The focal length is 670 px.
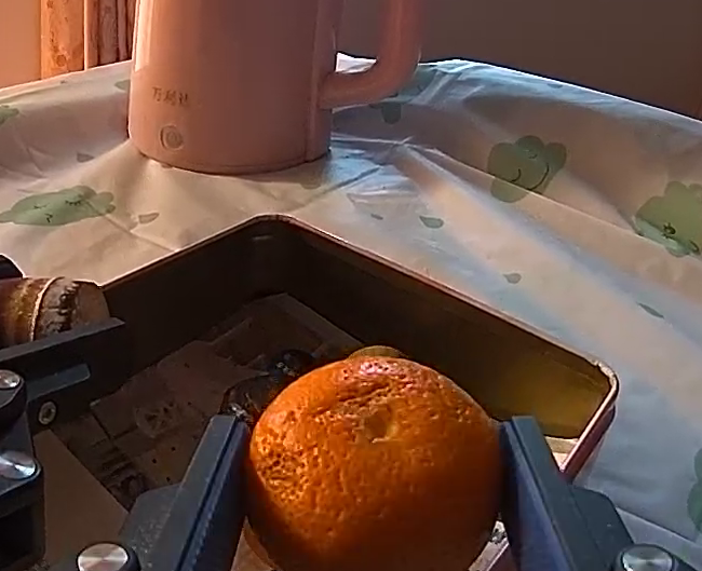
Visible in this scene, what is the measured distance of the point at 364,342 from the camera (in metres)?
0.256

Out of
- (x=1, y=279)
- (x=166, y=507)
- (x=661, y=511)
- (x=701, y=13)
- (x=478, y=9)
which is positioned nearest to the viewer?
(x=166, y=507)

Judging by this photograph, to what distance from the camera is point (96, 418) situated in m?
0.214

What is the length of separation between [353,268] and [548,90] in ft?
0.811

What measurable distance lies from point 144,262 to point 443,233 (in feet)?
0.506

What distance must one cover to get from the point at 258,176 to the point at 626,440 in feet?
0.874

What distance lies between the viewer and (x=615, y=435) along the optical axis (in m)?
0.226

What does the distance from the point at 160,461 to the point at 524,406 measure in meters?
0.122

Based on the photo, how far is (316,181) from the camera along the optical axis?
39.0 centimetres

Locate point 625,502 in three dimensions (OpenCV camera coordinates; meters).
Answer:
(0.090, 0.073, 0.198)

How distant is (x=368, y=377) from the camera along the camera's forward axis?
0.367 ft

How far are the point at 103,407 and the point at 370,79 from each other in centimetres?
25.7

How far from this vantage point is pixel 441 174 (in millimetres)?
387

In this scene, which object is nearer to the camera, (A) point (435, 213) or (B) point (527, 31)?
(A) point (435, 213)

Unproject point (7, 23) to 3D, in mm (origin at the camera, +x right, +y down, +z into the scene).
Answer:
(-536, -400, 870)

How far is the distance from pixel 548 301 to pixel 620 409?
2.87 inches

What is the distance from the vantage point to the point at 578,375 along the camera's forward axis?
195mm

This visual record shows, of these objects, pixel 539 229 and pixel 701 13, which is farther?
pixel 701 13

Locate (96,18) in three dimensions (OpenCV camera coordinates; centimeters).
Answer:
(-37.1, -38.2, 85.5)

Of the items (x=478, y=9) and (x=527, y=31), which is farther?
(x=527, y=31)

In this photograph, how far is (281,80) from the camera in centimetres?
38.1

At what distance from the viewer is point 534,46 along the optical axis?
1.512 metres

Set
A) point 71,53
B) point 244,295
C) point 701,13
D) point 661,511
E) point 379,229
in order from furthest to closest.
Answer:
1. point 701,13
2. point 71,53
3. point 379,229
4. point 244,295
5. point 661,511
